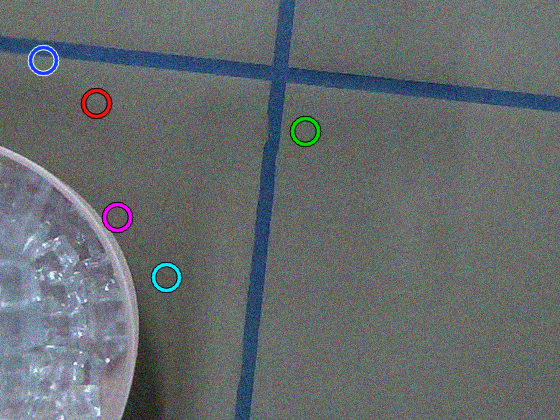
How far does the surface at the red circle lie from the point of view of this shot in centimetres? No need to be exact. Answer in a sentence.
From the viewpoint of this photo, the surface at the red circle is 35 centimetres away.
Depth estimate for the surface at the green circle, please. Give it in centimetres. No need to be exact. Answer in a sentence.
The surface at the green circle sits 35 centimetres from the camera.
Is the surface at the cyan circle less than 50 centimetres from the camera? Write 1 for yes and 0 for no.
1
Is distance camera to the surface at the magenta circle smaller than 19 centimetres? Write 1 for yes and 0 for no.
0
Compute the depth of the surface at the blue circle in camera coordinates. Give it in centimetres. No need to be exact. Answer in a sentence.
Measured from the camera, the surface at the blue circle is 35 centimetres away.
